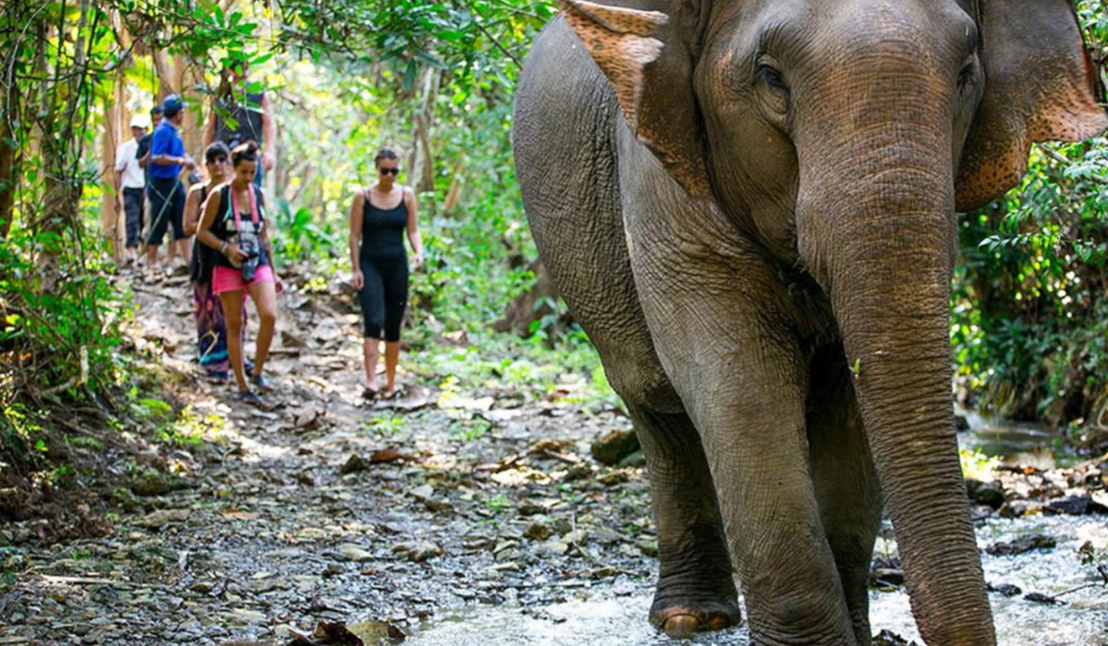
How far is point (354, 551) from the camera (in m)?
6.973
